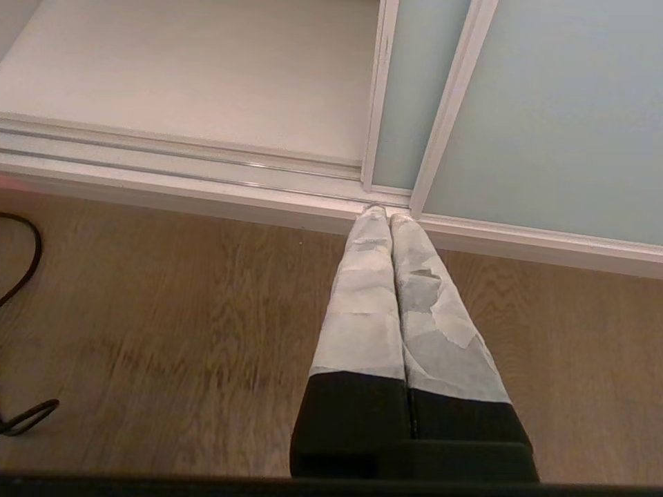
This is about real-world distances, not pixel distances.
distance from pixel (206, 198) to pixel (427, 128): 397 mm.
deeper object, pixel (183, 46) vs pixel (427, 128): Pixel (183, 46).
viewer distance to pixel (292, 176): 779 mm.
